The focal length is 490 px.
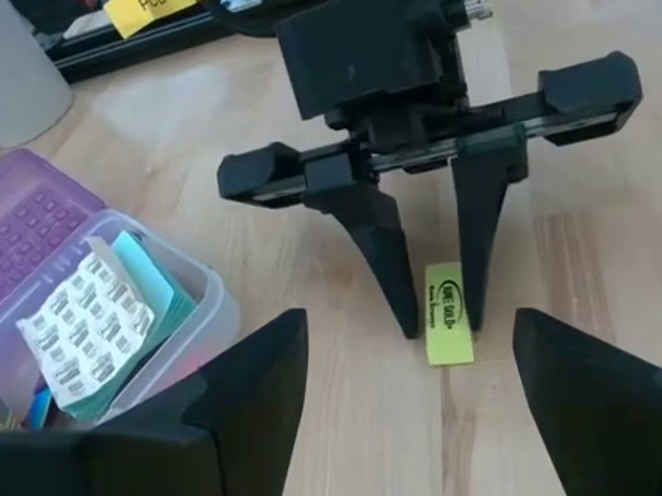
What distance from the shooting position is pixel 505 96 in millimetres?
295

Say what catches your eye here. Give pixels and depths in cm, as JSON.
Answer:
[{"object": "eraser", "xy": [449, 317], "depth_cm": 21.8}]

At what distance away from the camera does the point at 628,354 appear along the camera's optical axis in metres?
0.077

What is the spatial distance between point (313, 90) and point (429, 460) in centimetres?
14.7

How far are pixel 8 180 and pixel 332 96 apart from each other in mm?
333

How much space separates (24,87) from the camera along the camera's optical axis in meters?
0.488

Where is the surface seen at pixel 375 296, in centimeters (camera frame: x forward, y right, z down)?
(24.5, 2.3, 2.5)

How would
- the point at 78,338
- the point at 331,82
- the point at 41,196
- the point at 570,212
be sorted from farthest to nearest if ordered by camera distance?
the point at 41,196
the point at 78,338
the point at 570,212
the point at 331,82

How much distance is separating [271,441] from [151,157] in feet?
1.217

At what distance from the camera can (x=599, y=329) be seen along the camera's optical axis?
191 mm

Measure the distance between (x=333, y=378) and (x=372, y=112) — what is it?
0.122 meters

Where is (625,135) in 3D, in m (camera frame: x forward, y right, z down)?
(0.243, 0.156, -0.060)

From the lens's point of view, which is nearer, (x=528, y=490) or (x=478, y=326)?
(x=528, y=490)

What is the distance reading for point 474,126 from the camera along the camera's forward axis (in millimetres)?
208

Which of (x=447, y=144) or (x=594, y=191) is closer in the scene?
(x=447, y=144)

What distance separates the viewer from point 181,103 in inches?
17.54

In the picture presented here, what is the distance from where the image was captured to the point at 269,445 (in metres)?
0.081

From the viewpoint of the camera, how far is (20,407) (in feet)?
0.904
